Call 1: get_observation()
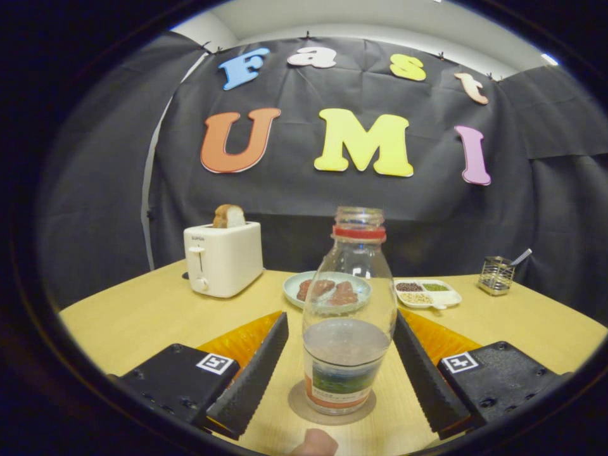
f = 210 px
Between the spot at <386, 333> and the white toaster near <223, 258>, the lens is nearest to the spot at <386, 333>.
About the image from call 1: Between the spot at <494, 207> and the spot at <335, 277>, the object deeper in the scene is the spot at <494, 207>.
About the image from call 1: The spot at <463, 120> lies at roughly 58.3 cm from the camera.
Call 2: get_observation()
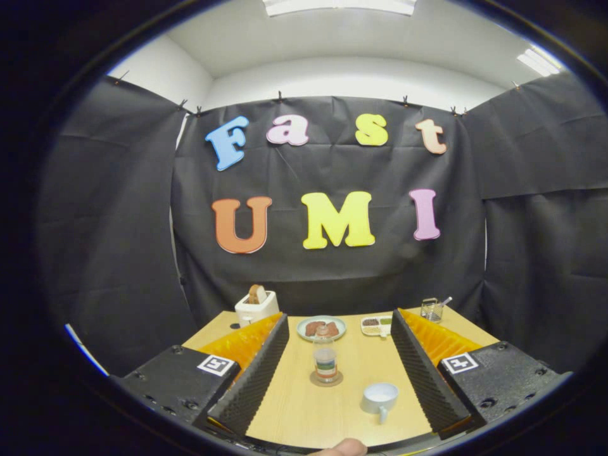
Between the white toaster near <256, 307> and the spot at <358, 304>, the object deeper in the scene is the spot at <358, 304>.
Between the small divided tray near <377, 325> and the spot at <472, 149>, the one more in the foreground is the small divided tray near <377, 325>.
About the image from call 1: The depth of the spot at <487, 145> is 56.8 cm.
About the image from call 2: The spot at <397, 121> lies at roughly 100.8 cm from the camera.
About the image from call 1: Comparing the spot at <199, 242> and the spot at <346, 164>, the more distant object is the spot at <346, 164>.
